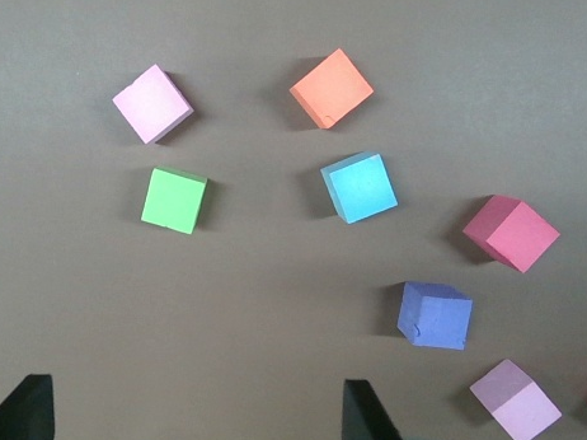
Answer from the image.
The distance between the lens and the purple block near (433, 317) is 570 mm.
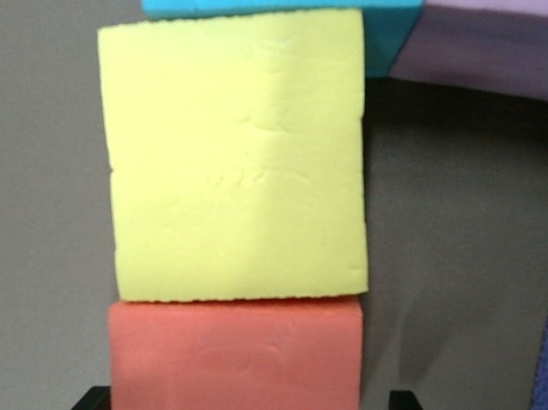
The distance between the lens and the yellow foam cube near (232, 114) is 102 mm.
